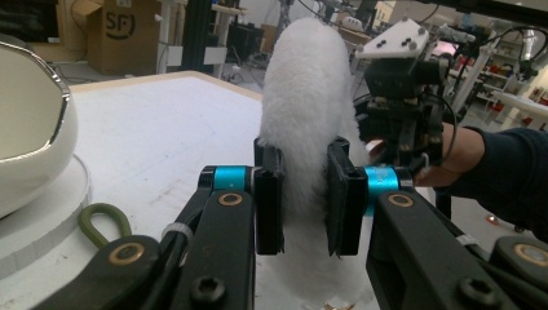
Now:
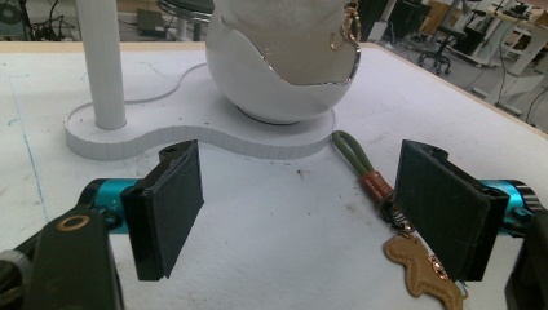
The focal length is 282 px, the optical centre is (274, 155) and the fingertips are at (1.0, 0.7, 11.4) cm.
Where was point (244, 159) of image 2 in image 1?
out of view
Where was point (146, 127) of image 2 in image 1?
out of view
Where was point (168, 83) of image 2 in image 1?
out of view
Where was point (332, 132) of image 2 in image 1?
[80, 209]
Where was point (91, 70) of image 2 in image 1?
out of view
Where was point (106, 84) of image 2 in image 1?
out of view
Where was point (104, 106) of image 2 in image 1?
out of view
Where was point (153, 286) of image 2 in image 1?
out of view
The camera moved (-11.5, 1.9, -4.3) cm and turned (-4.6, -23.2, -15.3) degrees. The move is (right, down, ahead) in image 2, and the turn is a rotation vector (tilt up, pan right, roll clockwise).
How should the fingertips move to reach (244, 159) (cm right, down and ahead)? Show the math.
Match in image 1: out of view, so can't triangulate
Depth ~ 23.7 cm
Right of the camera = (x - centre x) * depth / focal length = (244 - 274) * 23.7 / 282 = -2.5 cm
Down from the camera = (y - centre y) * depth / focal length = (159 - 155) * 23.7 / 282 = 0.3 cm
Offset = (right, down, depth) - fingertips = (-2.5, 0.3, 23.7) - (1.0, 0.7, 11.4) = (-3.5, -0.4, 12.3) cm
Is that point where the fingertips would close? no
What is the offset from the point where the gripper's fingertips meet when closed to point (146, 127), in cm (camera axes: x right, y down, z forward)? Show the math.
Match in image 1: out of view, so can't triangulate
Depth ~ 21.7 cm
Right of the camera = (x - centre x) * depth / focal length = (146 - 274) * 21.7 / 282 = -9.8 cm
Down from the camera = (y - centre y) * depth / focal length = (127 - 155) * 21.7 / 282 = -2.2 cm
Offset = (right, down, depth) - fingertips = (-9.8, -2.2, 21.7) - (1.0, 0.7, 11.4) = (-10.8, -2.9, 10.3) cm
Is that point where the fingertips would close? no
